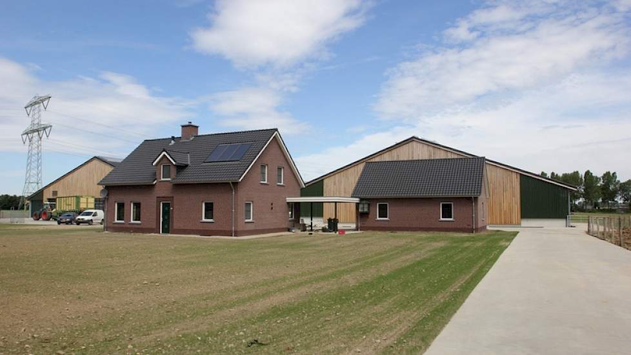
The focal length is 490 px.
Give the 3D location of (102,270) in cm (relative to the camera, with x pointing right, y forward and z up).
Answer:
(-574, 1330, -249)

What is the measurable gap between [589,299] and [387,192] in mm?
25524

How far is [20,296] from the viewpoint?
938cm

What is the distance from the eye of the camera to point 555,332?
6977 millimetres

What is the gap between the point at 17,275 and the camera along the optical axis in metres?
11.9

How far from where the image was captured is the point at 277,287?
10586 mm

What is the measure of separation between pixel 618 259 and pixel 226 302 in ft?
45.3

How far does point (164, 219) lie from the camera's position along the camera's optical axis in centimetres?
3062

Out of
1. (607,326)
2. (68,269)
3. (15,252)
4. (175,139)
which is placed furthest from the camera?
(175,139)

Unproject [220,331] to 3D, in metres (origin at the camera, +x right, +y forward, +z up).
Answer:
(-1.33, 6.92, -2.16)

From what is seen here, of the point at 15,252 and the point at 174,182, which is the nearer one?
the point at 15,252

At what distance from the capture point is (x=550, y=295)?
32.6ft

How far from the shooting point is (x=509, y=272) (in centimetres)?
1316

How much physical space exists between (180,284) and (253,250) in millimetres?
8593

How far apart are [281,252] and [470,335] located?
1234 centimetres

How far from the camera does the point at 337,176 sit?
1839 inches

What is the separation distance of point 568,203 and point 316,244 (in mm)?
26011

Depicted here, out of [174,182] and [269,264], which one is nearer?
[269,264]

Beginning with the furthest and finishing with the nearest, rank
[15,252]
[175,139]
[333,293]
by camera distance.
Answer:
[175,139] → [15,252] → [333,293]

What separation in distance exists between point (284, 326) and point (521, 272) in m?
8.60

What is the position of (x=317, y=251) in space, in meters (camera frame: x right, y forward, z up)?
(0.06, 19.19, -2.87)

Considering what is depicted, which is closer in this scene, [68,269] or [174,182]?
[68,269]

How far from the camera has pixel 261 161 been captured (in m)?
30.4
